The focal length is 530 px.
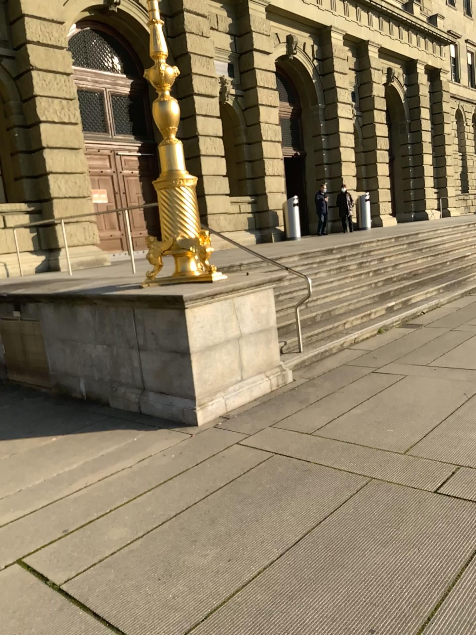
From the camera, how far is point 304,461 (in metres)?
3.52

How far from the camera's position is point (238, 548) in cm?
261

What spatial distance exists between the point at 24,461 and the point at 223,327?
1.99 m

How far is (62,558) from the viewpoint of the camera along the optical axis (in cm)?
269

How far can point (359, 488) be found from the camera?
3.06 m

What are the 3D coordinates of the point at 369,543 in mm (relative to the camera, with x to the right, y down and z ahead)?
(630, 1106, 2529)

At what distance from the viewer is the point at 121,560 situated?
8.60 ft

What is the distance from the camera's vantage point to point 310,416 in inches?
171

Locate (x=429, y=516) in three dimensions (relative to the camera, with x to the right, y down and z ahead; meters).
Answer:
(0.97, 1.04, 2.70)

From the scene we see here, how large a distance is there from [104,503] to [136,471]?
0.44 m

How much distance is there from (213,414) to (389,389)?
1.58 m

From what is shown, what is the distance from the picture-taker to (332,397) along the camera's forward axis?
4.75 meters

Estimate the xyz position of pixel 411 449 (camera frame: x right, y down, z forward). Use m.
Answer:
(1.15, 0.91, 3.50)

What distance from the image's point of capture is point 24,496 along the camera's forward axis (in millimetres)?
3410

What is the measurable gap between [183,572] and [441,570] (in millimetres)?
1143

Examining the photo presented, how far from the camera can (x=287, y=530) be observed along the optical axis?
2715 mm

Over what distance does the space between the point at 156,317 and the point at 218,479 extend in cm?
179
